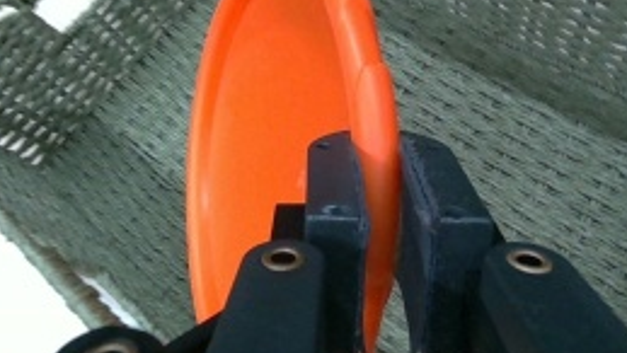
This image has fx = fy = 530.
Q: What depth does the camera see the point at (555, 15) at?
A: 0.277 m
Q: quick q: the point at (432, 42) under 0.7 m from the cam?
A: yes
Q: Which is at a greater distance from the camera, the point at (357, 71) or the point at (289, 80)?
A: the point at (289, 80)
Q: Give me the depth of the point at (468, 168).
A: 0.308 m
